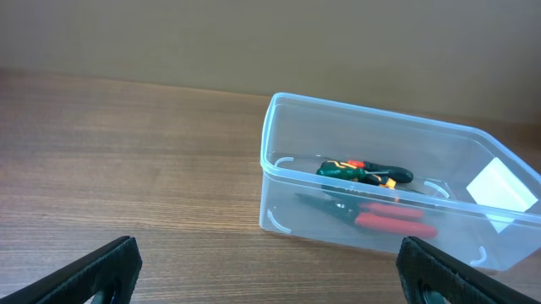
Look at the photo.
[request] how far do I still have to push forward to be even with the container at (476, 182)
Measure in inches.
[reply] About 10.1 in along the axis.
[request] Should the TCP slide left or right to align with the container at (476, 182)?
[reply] Right, I think.
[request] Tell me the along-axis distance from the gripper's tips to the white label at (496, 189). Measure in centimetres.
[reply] Around 22.3 cm forward.
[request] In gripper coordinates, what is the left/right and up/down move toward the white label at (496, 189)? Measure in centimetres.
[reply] Shift 29.0 cm to the right and 12.4 cm down.
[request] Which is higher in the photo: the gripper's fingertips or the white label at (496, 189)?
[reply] The white label at (496, 189) is higher in the photo.
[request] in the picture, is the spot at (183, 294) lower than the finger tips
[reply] Yes.
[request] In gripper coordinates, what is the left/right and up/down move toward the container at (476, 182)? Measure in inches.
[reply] The sideways and vertical offset from the gripper's axis to the container at (476, 182) is 11.4 in to the right and 5.3 in down.
